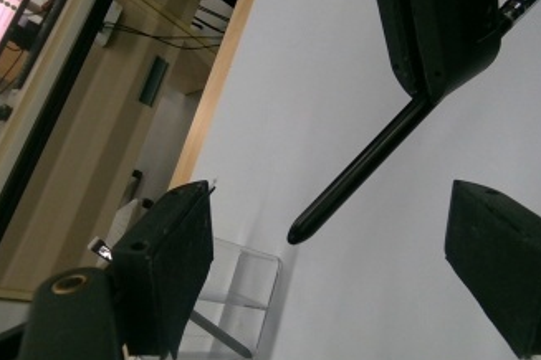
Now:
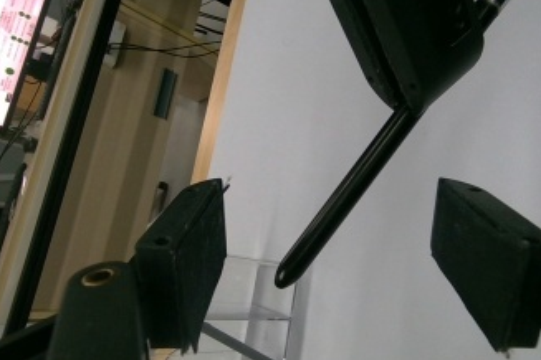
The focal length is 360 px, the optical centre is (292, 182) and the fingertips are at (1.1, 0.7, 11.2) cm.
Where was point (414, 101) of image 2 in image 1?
[435, 89]
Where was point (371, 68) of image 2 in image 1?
[399, 56]
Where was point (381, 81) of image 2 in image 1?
[406, 69]
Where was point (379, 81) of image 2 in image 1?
[404, 69]
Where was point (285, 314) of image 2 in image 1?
[262, 303]
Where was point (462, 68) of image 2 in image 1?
[480, 66]
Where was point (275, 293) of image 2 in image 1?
[254, 281]
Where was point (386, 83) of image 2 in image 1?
[410, 71]
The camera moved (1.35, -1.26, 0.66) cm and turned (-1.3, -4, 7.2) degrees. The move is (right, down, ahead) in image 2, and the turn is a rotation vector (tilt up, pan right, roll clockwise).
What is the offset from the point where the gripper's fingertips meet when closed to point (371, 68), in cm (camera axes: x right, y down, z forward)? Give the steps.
In image 1: (399, 56)
Lens distortion: small
With the camera's turn undone = (399, 56) rotated by (1.3, 4, -7.2) degrees = (410, 29)
Disparity in x = 410 - 371 = 39 px
Pixels from centre = 410 - 292 = 118 px
Depth = (focal length · move right - pixels from centre · move ahead) / disparity = (360 · 1.35 - 118 · 0.66) / 39 = (486 - 77.88) / 39 = 408.12 / 39 = 10.5 cm
Right of the camera = (x - centre x) · depth / focal length = (371 - 292) · 10.5 / 360 = 2.3 cm
Down from the camera = (y - centre y) · depth / focal length = (68 - 182) · 10.5 / 360 = -3.3 cm
From the fingertips = (right, down, depth) - fingertips = (2.3, -3.3, 10.5) - (1.1, 0.7, 11.2) = (1.2, -4.0, -0.7) cm
Would closing now pinch that exact spot? no
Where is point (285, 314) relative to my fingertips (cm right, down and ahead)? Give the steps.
In image 1: (262, 303)
Lens distortion: small
With the camera's turn undone = (262, 303) rotated by (1.3, 4, -7.2) degrees = (302, 295)
Disparity in y = 295 - 314 = -19 px
Pixels from centre = 295 - 182 = 113 px
Depth = (focal length · move down - pixels from centre · move ahead) / disparity = (360 · (-1.26) - 113 · 0.66) / (-19) = (-453.6 - 74.58) / (-19) = -528.18 / (-19) = 27.8 cm
Right of the camera = (x - centre x) · depth / focal length = (285 - 292) · 27.8 / 360 = -0.5 cm
Down from the camera = (y - centre y) · depth / focal length = (314 - 182) · 27.8 / 360 = 10.2 cm
From the fingertips = (right, down, depth) - fingertips = (-0.5, 10.2, 27.8) - (1.1, 0.7, 11.2) = (-1.6, 9.5, 16.6) cm
Would closing now pinch that exact spot? no
